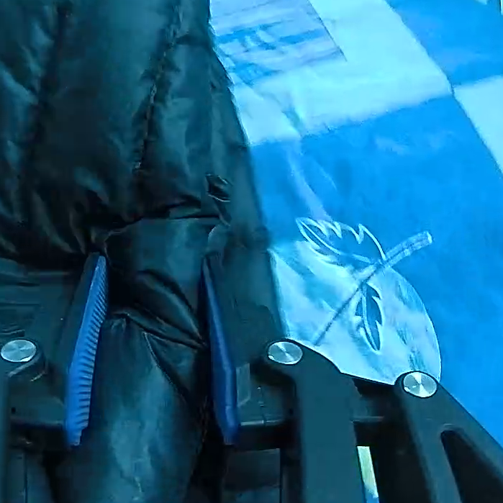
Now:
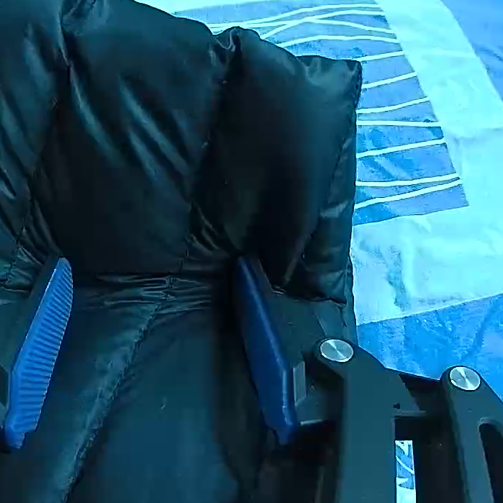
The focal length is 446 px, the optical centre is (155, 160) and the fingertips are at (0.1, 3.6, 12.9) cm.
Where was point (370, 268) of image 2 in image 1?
[265, 107]
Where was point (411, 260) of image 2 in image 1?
[301, 96]
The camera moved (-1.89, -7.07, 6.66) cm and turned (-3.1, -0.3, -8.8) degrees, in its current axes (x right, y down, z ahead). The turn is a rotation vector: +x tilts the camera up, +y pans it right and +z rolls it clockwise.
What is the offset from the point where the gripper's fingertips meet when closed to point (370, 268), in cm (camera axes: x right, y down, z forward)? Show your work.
Same point in image 1: (265, 107)
Lens distortion: too large to triangulate
Estimated depth: about 15.3 cm
Right of the camera: about 8.2 cm
Down from the camera: about 4.1 cm
Offset = (right, down, depth) - fingertips = (8.2, 4.1, 15.3) - (0.1, 3.6, 12.9) = (8.1, 0.5, 2.4) cm
Between the fingers? no
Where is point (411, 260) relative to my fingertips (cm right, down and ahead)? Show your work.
Same point in image 1: (301, 96)
Lens distortion: too large to triangulate
Estimated depth: about 15.1 cm
Right of the camera: about 10.0 cm
Down from the camera: about 3.9 cm
Offset = (right, down, depth) - fingertips = (10.0, 3.9, 15.1) - (0.1, 3.6, 12.9) = (9.9, 0.3, 2.2) cm
Between the fingers? no
